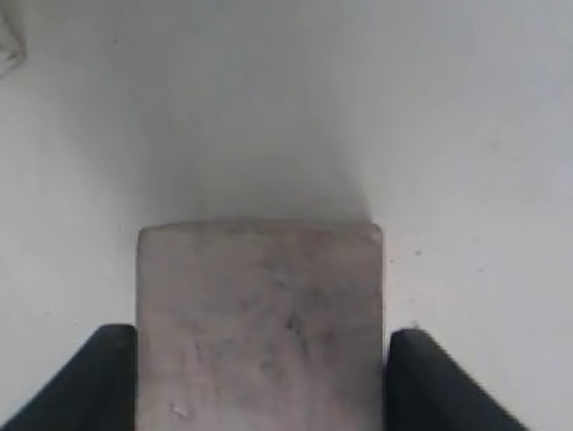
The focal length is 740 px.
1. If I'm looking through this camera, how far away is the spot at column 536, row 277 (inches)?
~5.8 inches
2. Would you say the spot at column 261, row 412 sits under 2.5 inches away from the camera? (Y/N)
N
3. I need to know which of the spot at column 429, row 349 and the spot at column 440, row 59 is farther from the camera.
the spot at column 440, row 59
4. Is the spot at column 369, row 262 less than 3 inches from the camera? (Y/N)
N
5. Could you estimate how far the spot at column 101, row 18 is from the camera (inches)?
~6.2 inches
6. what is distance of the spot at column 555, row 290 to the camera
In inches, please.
~5.8 inches
